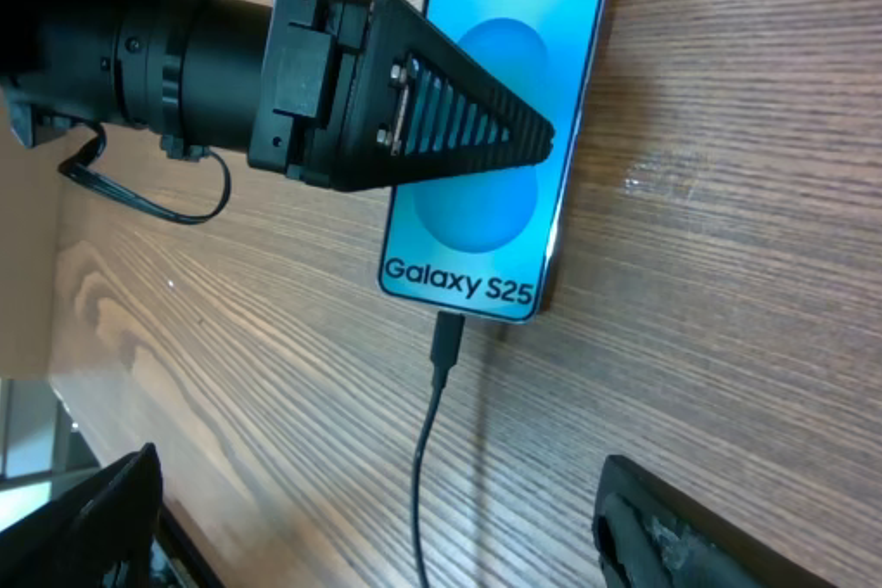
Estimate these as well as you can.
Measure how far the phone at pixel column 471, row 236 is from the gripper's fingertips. roughly 15.4 centimeters
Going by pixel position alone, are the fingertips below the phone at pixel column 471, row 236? yes
